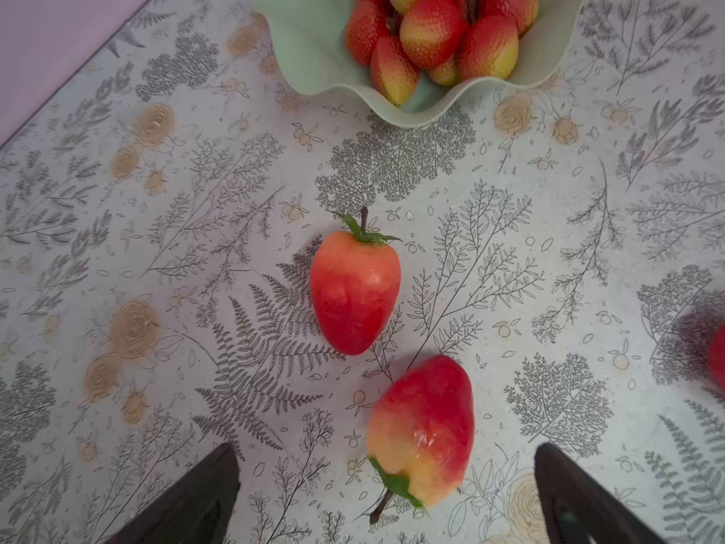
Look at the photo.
[request] Could you tell me the width of the big red strawberry seen at [354, 267]?
(A) 1.3 inches (B) 2.2 inches
[reply] (B)
[request] Figure out whether the big red strawberry seen at [354, 267] or the pale green fruit bowl is nearer the camera.
(A) the big red strawberry (B) the pale green fruit bowl
[reply] (A)
